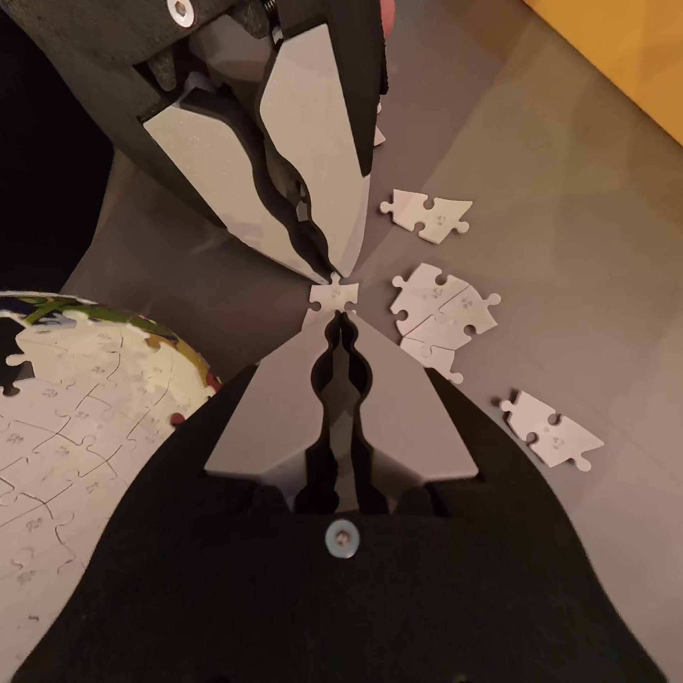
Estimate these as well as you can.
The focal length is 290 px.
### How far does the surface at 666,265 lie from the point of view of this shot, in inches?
5.1 in.

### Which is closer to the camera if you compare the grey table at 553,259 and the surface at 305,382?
The surface at 305,382.

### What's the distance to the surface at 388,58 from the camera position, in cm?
15.7 cm.

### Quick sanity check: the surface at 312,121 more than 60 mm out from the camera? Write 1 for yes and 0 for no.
1

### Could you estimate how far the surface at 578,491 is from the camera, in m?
0.132 m.

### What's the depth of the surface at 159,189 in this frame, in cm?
18.0 cm.

